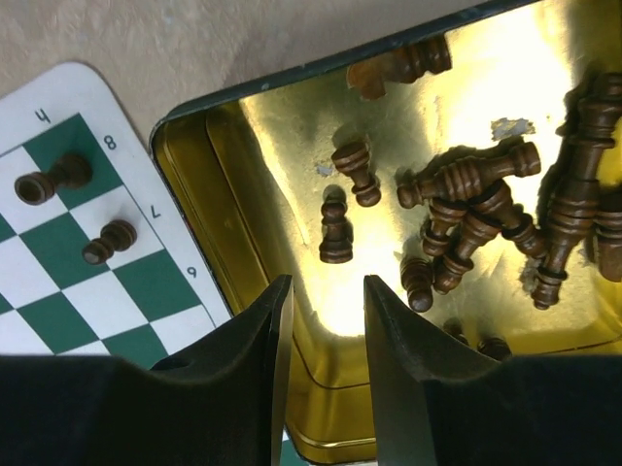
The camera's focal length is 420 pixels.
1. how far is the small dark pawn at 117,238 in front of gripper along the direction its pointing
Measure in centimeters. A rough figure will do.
5 cm.
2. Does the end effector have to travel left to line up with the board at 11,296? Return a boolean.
true
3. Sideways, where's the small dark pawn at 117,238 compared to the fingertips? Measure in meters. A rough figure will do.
Should be 0.10 m left.
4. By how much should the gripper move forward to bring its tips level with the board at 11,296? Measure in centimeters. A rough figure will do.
About 4 cm along the axis.
